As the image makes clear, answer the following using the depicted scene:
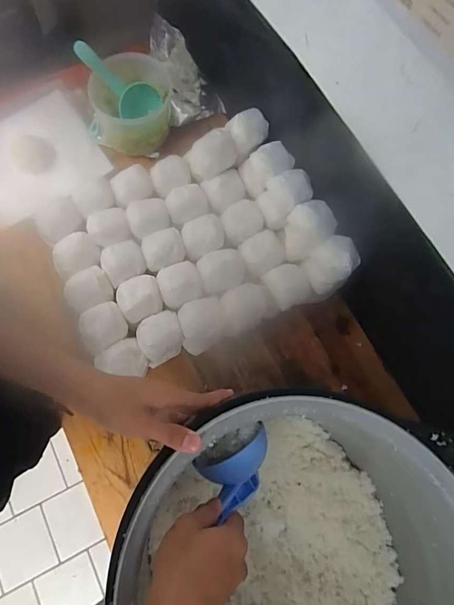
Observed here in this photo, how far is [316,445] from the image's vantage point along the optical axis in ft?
1.79

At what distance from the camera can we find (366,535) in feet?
1.74

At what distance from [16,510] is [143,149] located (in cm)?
121.1

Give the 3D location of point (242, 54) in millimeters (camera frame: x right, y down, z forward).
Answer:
(21, -465, 663)

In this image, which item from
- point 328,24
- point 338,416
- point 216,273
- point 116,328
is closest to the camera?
point 338,416

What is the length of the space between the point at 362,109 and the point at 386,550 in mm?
582

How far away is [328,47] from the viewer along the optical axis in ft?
1.63

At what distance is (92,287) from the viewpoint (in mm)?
610

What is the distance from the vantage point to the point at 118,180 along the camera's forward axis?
67.1 centimetres

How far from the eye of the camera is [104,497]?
624mm

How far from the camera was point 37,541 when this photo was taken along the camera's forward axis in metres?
1.17

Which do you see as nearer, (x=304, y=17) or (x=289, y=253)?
(x=304, y=17)

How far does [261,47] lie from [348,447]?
64.8 centimetres

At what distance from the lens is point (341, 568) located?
0.52 metres

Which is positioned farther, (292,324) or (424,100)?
(292,324)

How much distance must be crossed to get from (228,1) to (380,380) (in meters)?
0.74

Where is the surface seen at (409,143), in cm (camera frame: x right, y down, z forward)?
(22.2, -20.3, 48.3)

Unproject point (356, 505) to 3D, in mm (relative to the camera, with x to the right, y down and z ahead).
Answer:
(166, 272, 537)

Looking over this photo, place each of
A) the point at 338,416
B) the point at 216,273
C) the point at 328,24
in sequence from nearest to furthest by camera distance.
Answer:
1. the point at 338,416
2. the point at 328,24
3. the point at 216,273

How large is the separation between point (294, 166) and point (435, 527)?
560mm

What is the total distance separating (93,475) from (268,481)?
1.021 feet

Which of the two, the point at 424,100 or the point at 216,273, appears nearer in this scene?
the point at 424,100

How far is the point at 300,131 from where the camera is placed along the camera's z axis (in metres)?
0.65
